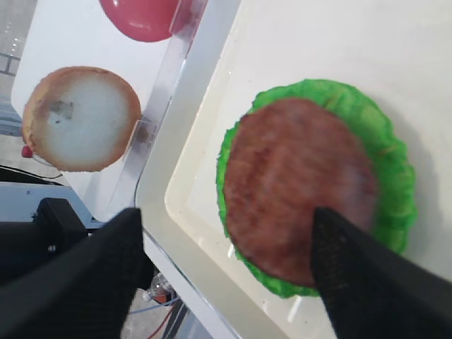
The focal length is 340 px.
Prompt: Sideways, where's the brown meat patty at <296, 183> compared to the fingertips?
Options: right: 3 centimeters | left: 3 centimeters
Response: right: 3 centimeters

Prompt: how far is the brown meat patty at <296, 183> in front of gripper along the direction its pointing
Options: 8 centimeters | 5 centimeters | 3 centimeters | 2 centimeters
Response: 3 centimeters

